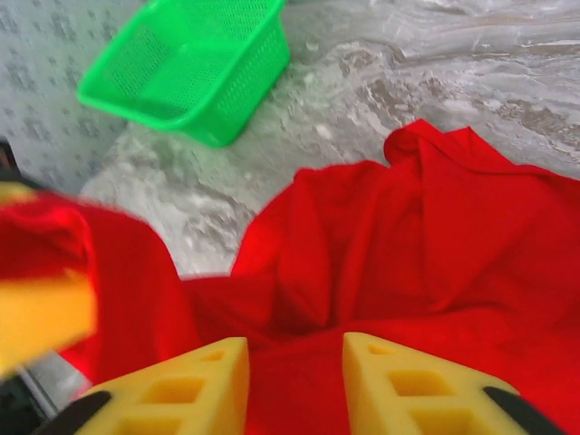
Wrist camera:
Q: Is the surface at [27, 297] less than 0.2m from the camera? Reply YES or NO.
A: YES
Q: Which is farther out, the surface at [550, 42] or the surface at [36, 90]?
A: surface at [36, 90]
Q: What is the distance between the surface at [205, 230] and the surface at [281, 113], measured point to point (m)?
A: 0.194
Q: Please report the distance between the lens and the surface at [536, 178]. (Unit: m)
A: 0.282
